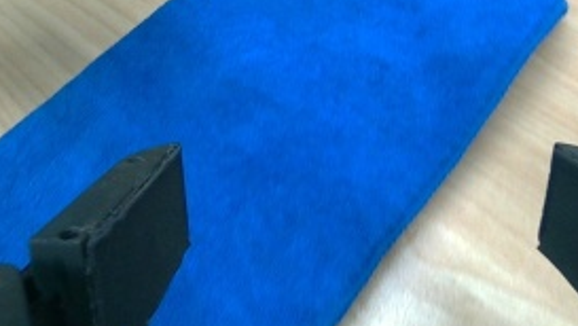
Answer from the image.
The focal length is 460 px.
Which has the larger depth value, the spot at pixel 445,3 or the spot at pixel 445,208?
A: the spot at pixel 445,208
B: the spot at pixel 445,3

B: the spot at pixel 445,3

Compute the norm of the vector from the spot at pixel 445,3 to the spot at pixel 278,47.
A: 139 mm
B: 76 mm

B: 76 mm

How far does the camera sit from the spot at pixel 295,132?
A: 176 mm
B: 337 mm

A: 176 mm

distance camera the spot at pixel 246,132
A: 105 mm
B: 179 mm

B: 179 mm

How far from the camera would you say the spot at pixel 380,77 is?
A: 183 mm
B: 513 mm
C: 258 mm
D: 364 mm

A: 183 mm

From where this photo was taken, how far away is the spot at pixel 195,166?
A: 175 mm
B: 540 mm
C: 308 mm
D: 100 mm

A: 175 mm

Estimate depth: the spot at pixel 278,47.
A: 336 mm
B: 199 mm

B: 199 mm

